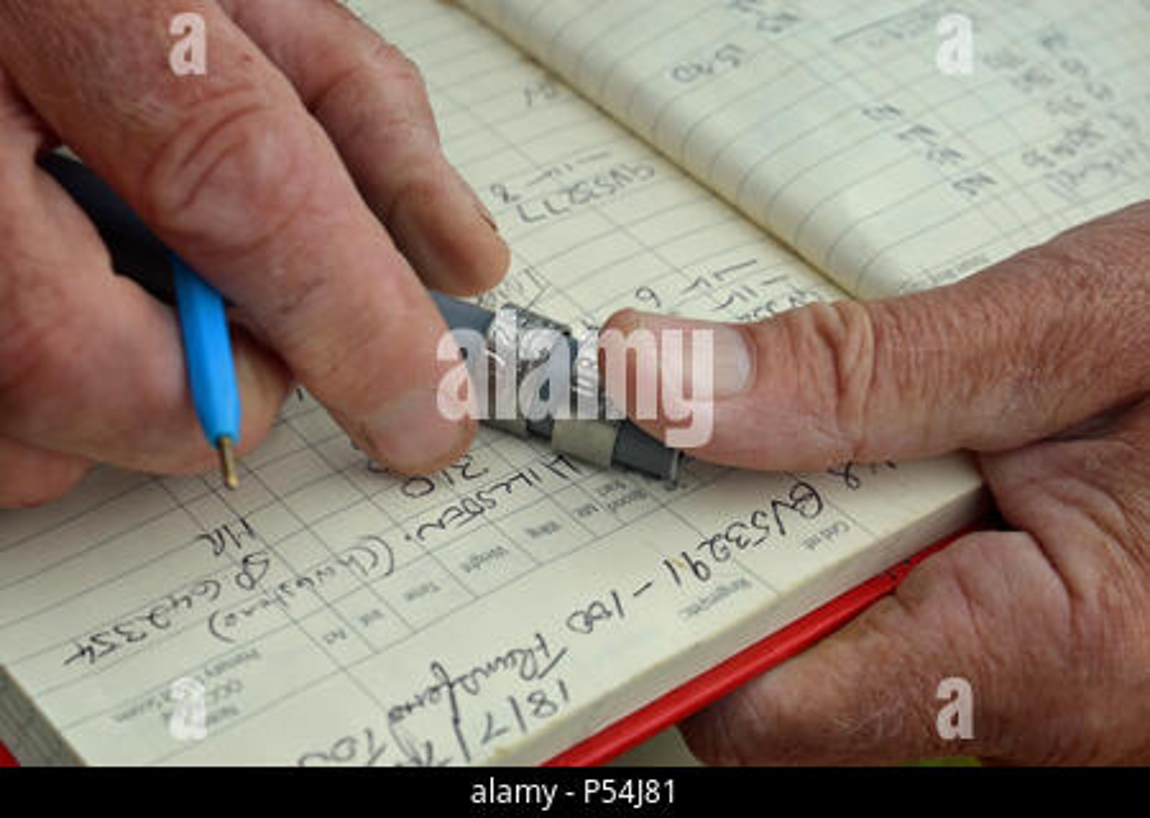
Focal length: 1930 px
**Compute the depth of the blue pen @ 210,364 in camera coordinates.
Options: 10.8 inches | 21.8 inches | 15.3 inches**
10.8 inches

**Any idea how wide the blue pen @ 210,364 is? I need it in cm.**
0.7 centimetres

